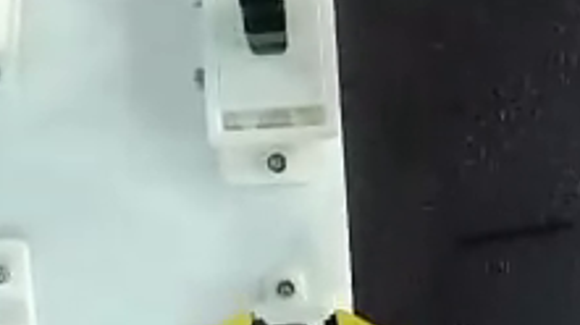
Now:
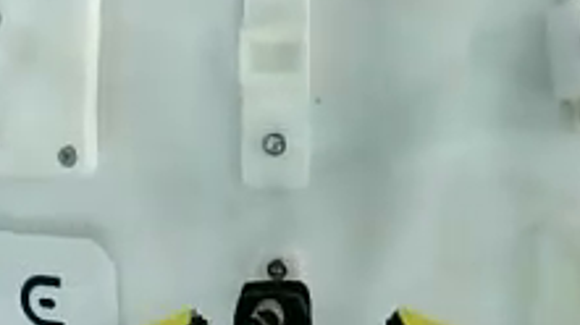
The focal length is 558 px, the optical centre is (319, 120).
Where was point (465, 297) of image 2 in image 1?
out of view
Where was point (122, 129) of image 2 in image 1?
out of view
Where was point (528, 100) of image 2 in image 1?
out of view
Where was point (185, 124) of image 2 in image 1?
out of view
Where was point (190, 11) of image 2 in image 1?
out of view
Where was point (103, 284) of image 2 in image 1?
out of view
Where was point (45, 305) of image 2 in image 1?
out of view
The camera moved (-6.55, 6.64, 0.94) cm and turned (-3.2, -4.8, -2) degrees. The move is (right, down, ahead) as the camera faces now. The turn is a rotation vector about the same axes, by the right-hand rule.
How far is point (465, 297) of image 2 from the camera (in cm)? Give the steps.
In image 1: out of view, so can't triangulate
Estimated depth: about 12.9 cm
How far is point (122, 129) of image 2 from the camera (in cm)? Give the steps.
In image 1: out of view, so can't triangulate
Estimated depth: about 13.0 cm
